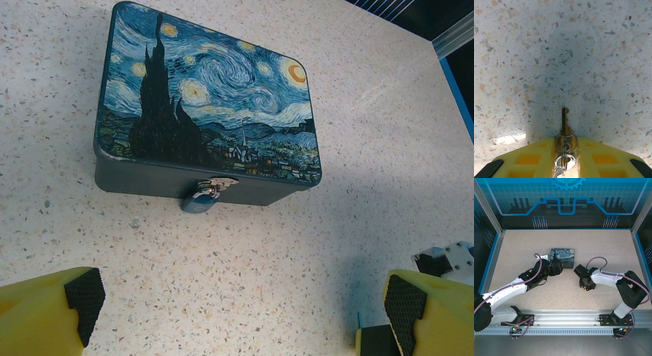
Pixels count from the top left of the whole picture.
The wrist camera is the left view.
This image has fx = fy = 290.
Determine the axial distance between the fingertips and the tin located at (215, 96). About 15.3 cm.
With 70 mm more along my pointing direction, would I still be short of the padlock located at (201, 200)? Yep.
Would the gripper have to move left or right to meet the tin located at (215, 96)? Left.
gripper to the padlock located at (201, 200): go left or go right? Left.
